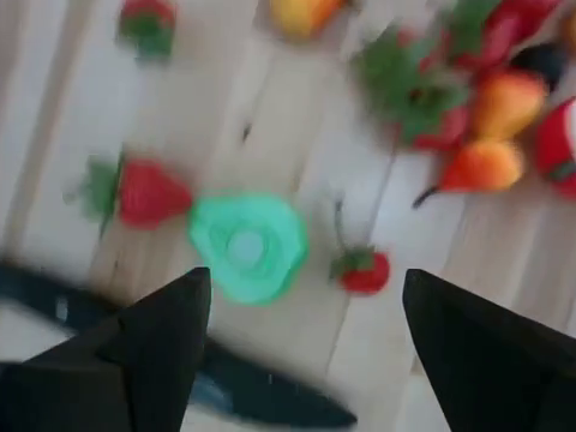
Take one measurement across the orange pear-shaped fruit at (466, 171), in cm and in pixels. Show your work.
Physical size ~ 2.1 cm
Edge pixels: (462, 148), (470, 191)
Size in pixels = sqrt((470 - 462)**2 + (191 - 148)**2) = 44 px
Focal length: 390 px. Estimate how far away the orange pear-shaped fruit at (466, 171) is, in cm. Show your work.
Depth = focal length * physical size / size in pixels = 390 * 2.1 / 44 = 18.6 cm
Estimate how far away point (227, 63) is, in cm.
19.3
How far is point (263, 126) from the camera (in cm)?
19.6
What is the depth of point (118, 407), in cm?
5.7
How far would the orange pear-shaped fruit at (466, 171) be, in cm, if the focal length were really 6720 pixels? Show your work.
Depth = focal length * physical size / size in pixels = 6720 * 2.1 / 44 = 320.7 cm
